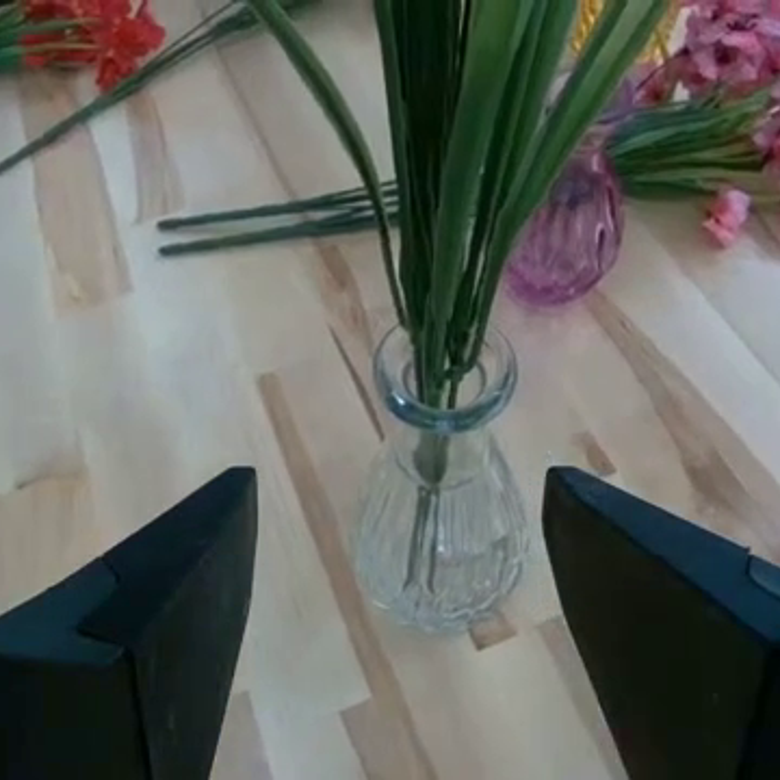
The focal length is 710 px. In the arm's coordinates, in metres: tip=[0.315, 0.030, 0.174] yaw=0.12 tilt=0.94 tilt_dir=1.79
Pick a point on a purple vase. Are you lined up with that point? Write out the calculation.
Purple vase: at (564, 256)
Going straight down, the gripper lands at: (446, 697)
Gap right in the image ~ 0.068 m
Gap up in the image ~ 0.181 m
Image right, in the arm's axes = (cos(yaw), sin(yaw)) = (cos(0.12), sin(0.12)) = (0.993, 0.120)
Image up, in the arm's axes = (-sin(yaw), cos(yaw)) = (-0.120, 0.993)
Move = gap right * image right + gap up * image up = 0.068 * (0.993, 0.120) + 0.181 * (-0.120, 0.993) = (0.046, 0.188) m
New position = tip + move = (0.315, 0.030) + (0.046, 0.188) = (0.361, 0.218) m
Length of the move = sqrt(0.046**2 + 0.188**2) = 0.194 m
Lined up (within 0.02 m)? 0.194 >= 0.02, so no
